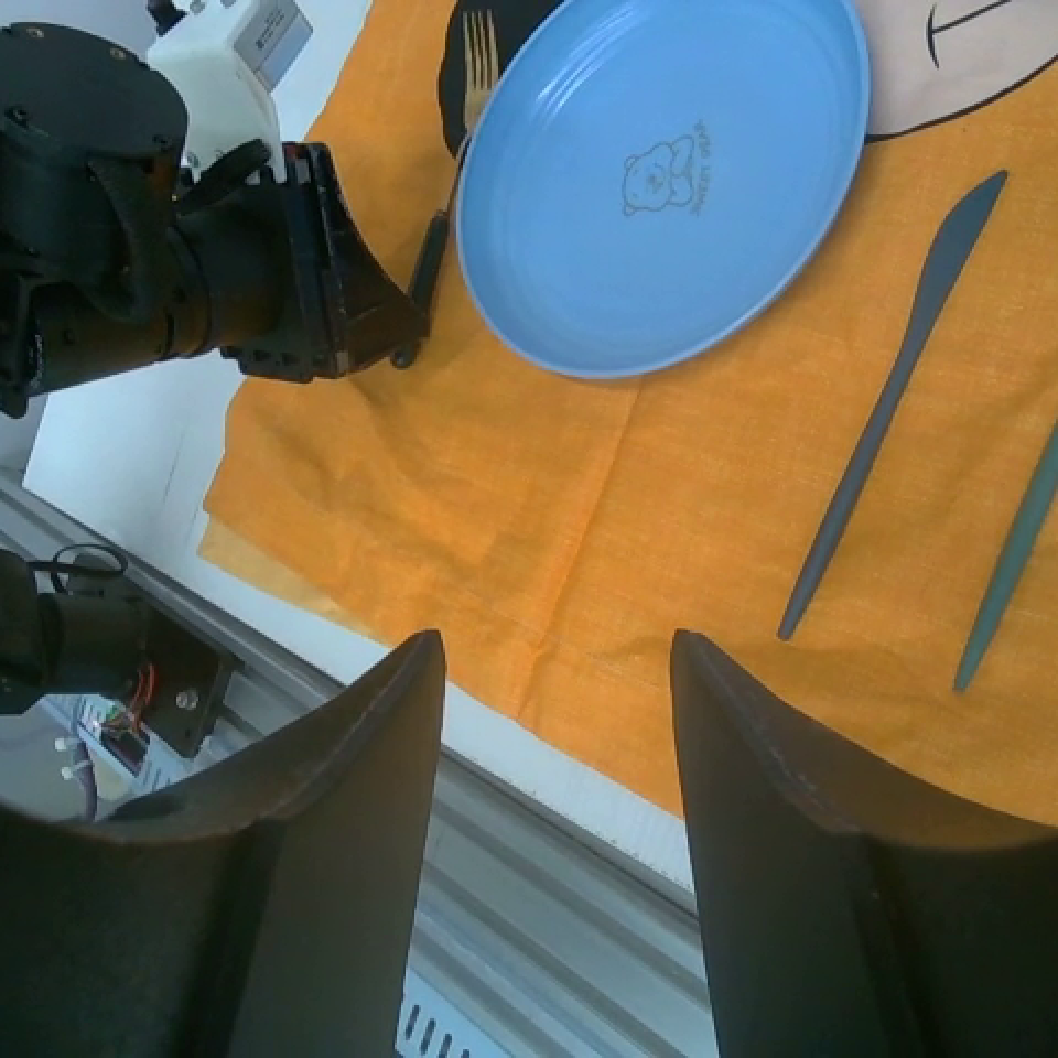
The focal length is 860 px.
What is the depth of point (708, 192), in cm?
37.8
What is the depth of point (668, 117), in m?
0.395
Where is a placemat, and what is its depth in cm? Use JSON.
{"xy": [547, 519], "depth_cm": 40.3}
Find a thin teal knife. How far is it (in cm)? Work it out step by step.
Location: (959, 232)
Opposite edges: (785, 610), (983, 182)
Apparent size = √((983 − 785)² + (610 − 182)²) = 472 px
Real size ≈ 17.4 cm
Depth = focal length × real size ÷ apparent size = 860 × 17.4 ÷ 472 = 31.7 cm
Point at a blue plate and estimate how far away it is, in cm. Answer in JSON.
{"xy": [666, 148], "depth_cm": 39.4}
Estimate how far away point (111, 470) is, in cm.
63.1
